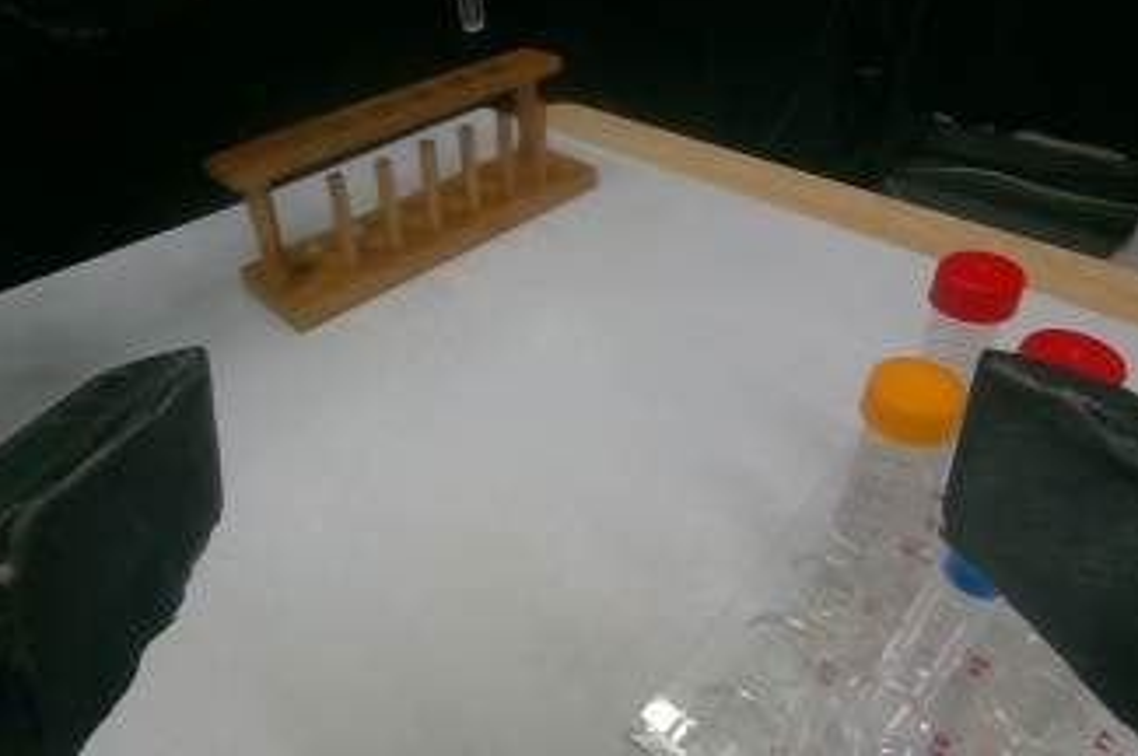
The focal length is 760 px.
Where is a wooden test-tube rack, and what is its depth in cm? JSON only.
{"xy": [316, 274], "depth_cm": 43.6}
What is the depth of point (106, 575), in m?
0.066
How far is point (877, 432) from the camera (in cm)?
17.9
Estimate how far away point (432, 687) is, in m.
0.250
